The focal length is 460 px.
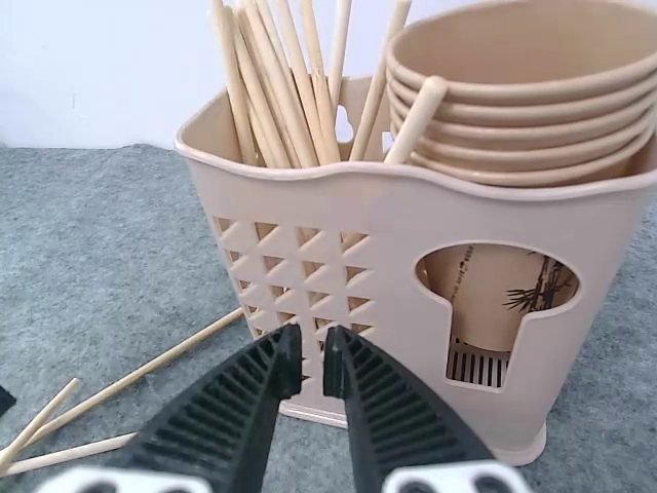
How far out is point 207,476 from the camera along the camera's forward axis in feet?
0.25

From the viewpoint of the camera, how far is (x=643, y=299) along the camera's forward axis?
0.945 ft

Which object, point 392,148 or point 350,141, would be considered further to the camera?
point 350,141

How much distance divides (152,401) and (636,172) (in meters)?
0.26

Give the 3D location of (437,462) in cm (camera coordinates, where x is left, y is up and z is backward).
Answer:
(-1.7, -3.8, -8.2)

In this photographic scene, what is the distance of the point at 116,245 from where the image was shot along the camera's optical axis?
1.238ft

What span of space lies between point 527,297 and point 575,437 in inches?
4.46

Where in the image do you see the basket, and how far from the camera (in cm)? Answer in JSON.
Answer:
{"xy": [339, 205], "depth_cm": 14.5}

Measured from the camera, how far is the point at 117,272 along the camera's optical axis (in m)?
0.35

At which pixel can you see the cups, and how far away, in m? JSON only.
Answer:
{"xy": [513, 92], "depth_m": 0.107}

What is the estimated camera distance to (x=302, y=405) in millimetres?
251

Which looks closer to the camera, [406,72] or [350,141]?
[406,72]

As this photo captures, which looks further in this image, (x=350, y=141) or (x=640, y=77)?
(x=350, y=141)

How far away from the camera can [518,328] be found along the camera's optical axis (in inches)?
6.81

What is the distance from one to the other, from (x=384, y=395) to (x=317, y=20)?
0.37 m

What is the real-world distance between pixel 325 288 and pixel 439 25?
0.10 m

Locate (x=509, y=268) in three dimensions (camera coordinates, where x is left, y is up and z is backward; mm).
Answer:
(-57, -7, -153)

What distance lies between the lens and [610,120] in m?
0.11

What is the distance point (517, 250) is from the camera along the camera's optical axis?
0.482ft
